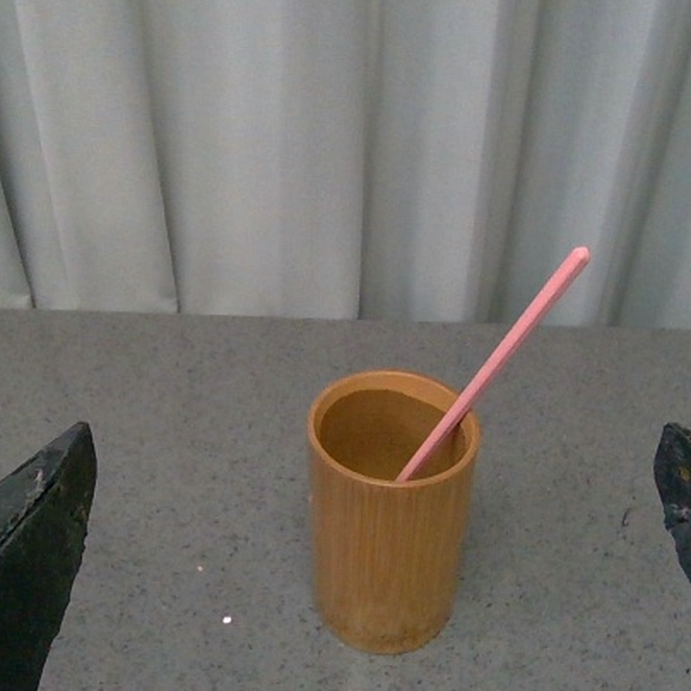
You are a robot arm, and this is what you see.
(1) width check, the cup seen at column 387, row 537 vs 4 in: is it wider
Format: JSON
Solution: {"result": false}
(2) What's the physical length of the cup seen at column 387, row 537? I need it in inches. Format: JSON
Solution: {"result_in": 5.9}
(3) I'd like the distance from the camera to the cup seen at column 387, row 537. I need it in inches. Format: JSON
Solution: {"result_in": 12.3}
